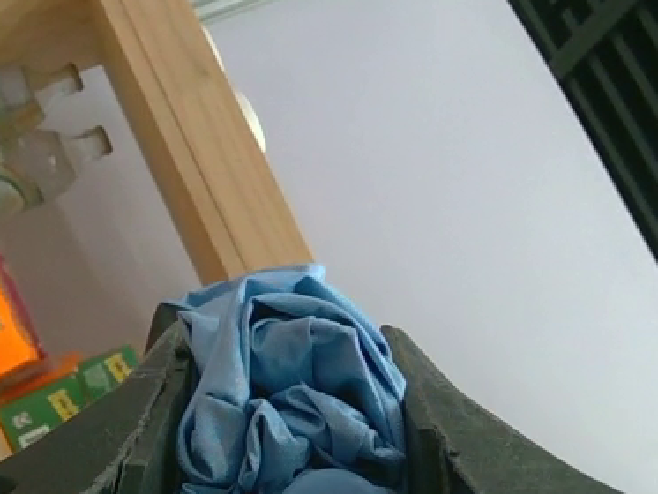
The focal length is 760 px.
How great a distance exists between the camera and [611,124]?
8.480 feet

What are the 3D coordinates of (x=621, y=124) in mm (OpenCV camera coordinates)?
(957, -402, 2536)

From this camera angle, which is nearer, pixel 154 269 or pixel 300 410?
pixel 300 410

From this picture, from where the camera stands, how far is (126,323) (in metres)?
0.80

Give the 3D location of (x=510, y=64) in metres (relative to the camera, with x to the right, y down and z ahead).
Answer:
(0.221, -0.223, 0.942)

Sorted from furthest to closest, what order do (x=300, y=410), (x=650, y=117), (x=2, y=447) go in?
(x=650, y=117) > (x=2, y=447) > (x=300, y=410)

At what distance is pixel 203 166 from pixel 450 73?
44.6cm

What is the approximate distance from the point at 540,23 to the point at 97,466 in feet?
9.38

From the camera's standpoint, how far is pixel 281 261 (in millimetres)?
575

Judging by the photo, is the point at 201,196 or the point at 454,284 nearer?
the point at 201,196

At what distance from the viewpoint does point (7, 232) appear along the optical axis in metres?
0.79

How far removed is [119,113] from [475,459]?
80.9 centimetres

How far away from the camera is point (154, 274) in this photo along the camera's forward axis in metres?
0.82

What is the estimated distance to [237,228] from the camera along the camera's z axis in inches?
22.62

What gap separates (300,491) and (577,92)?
2.78 metres

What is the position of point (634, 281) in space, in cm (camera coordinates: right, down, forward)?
(35.7, 4.0, 90.9)

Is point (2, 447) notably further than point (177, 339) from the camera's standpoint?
Yes

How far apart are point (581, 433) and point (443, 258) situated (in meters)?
0.25

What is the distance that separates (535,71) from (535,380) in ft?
1.23

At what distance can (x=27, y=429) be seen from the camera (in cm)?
56.6

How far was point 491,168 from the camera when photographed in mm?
907

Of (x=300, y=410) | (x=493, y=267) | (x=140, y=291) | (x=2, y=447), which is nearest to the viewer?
(x=300, y=410)

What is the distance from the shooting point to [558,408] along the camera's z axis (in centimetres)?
85.9
